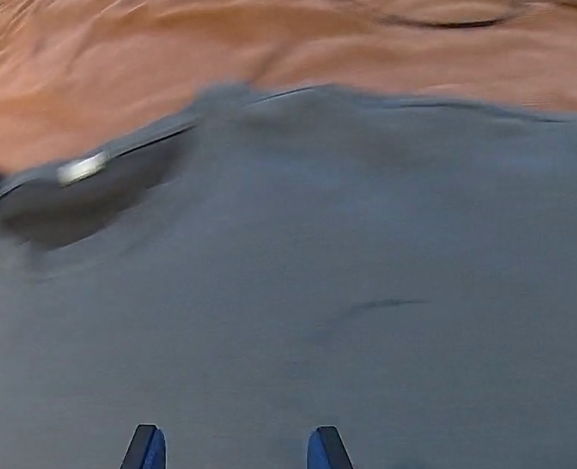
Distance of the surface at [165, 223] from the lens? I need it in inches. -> Close to 8.6 in.
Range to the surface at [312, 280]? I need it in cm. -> 18.0 cm, roughly.
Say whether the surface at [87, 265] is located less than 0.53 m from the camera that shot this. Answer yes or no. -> Yes.
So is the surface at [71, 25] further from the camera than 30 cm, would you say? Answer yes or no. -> Yes.
